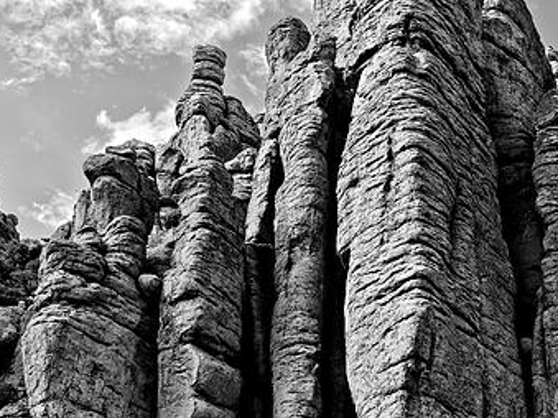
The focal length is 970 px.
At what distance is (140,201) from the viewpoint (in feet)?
154

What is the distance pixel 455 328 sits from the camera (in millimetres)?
34402

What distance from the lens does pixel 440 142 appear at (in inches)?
1548

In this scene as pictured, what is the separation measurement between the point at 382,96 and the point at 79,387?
16842mm

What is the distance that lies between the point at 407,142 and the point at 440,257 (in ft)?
17.5

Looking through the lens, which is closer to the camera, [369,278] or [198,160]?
[369,278]

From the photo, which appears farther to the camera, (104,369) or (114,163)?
(114,163)

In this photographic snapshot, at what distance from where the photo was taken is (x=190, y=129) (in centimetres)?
5624

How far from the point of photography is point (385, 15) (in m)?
44.8

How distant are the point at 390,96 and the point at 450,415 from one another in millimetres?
14466

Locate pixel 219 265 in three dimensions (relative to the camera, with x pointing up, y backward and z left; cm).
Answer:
(-238, -4120, 239)

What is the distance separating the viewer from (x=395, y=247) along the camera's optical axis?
35852 mm

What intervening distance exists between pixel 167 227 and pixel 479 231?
45.6 feet

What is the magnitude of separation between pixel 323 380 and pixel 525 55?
24.1 m

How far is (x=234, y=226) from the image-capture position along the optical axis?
42986mm

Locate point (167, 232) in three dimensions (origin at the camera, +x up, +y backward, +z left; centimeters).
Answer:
(-109, -4386, 478)

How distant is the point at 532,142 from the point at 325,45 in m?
11.4

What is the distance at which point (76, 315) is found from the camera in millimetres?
38555

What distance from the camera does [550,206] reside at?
41.3 metres

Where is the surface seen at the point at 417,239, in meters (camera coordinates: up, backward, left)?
(-1.11, -35.72, -5.10)
